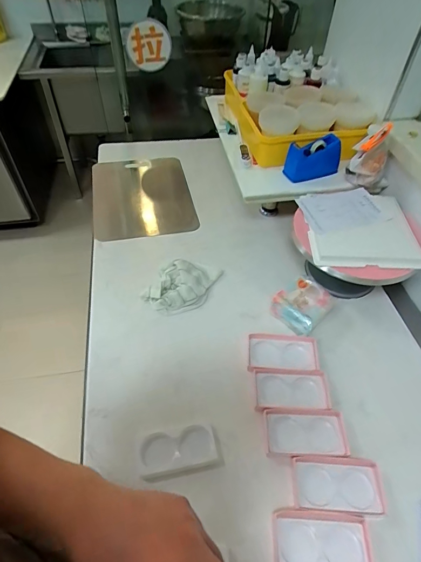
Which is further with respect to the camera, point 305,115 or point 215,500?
point 305,115

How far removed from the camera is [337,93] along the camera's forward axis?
108.2cm

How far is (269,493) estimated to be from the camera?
59.3 cm

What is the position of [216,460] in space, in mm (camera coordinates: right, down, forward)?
(11, 314, 621)

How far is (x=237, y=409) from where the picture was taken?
2.188ft

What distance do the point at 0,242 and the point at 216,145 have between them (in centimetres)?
170.0

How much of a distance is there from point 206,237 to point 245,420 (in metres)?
0.517

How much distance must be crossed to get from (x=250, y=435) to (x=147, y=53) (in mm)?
1252

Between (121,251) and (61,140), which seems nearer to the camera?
(121,251)

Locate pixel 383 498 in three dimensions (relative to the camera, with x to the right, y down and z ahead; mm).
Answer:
(283, 355, 579)

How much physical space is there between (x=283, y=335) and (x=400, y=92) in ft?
2.205

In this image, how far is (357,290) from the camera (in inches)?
34.87

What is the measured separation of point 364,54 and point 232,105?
43.0 cm

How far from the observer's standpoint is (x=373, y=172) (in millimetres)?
892

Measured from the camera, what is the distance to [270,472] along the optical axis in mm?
608

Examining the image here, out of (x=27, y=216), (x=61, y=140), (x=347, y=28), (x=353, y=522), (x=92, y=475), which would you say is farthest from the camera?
(x=61, y=140)

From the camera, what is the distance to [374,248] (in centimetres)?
76.4

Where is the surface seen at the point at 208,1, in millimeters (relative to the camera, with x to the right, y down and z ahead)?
(-16, -1795, 2283)

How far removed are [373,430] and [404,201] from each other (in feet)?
1.777

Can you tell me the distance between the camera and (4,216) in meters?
2.131

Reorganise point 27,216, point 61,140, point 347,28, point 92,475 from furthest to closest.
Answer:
point 61,140
point 27,216
point 347,28
point 92,475

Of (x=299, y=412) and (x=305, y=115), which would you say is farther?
(x=305, y=115)

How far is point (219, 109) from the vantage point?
1.243 meters
